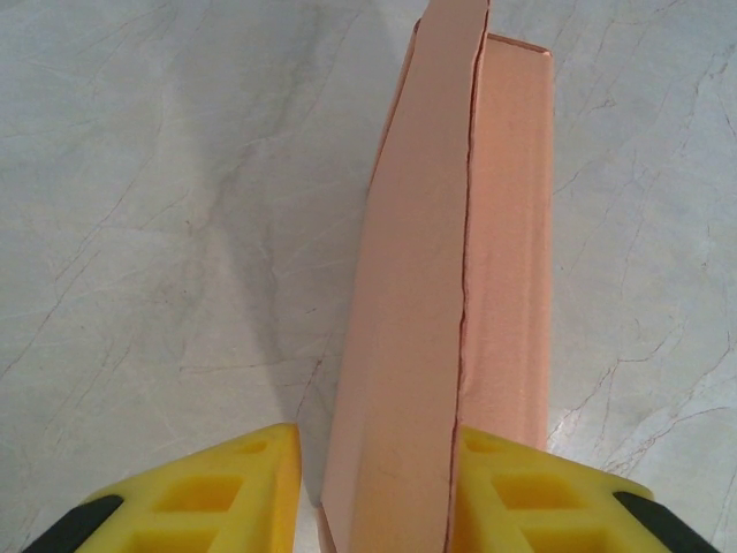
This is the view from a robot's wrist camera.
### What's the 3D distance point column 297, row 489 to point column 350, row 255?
134 millimetres

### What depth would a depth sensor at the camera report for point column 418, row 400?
78 millimetres

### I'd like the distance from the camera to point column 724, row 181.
258 millimetres

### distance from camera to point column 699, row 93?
276 millimetres

